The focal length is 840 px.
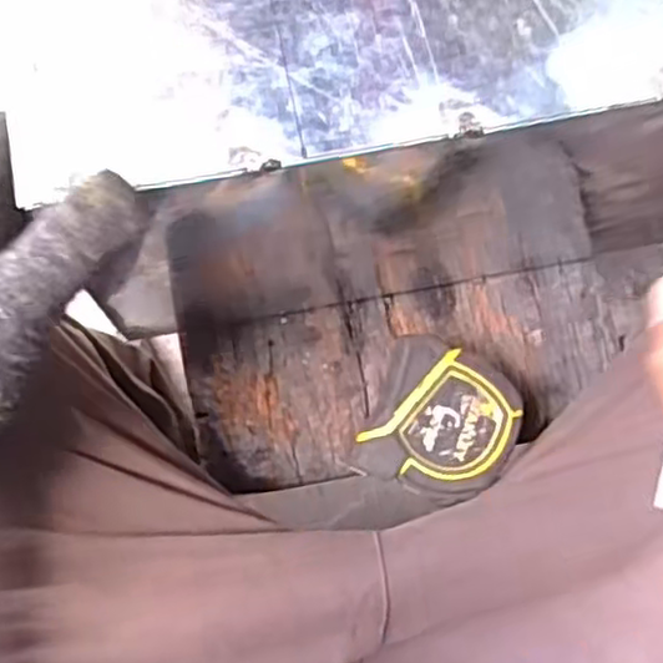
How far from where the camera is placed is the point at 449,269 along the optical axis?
19.86 inches

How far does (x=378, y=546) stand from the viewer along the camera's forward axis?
0.39 meters

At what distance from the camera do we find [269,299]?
49.5 centimetres

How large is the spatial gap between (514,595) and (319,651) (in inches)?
3.83

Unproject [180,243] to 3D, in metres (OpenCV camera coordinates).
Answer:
(-0.091, -0.051, 0.503)

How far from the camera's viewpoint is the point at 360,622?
390 mm

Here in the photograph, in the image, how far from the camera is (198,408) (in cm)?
47.9

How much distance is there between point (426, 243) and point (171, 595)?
254mm

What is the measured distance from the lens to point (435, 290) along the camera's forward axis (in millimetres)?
498

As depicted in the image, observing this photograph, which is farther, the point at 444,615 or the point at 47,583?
the point at 444,615

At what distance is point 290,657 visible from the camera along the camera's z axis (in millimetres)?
389

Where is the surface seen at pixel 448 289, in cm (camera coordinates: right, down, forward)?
(6.8, -2.3, 49.8)

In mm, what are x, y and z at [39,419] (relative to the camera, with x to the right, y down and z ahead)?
(-133, 41, 378)

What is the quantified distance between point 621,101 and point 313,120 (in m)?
0.12

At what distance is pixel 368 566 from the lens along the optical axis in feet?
1.27

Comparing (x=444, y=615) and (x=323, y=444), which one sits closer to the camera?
(x=444, y=615)

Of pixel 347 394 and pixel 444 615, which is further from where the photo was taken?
pixel 347 394

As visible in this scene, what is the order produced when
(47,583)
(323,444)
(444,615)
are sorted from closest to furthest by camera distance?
(47,583) < (444,615) < (323,444)

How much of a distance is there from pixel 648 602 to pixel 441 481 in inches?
4.37

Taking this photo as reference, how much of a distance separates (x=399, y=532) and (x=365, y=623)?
0.04 metres

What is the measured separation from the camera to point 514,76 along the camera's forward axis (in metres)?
0.33

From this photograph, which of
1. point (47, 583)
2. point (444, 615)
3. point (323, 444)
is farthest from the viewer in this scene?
point (323, 444)

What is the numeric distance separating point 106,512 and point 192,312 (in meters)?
0.15
